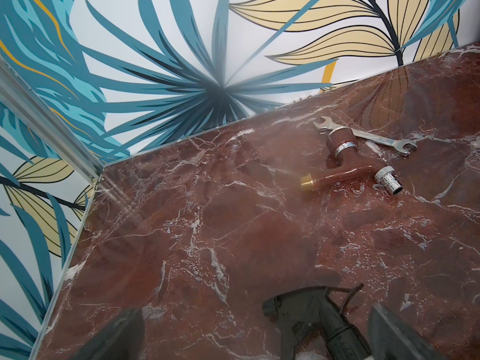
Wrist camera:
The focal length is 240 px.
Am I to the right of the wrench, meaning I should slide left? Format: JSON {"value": false}
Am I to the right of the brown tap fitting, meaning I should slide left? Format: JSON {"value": false}
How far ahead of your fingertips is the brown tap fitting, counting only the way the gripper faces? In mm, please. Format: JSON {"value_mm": 211}
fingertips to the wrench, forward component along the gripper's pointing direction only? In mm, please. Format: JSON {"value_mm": 268}
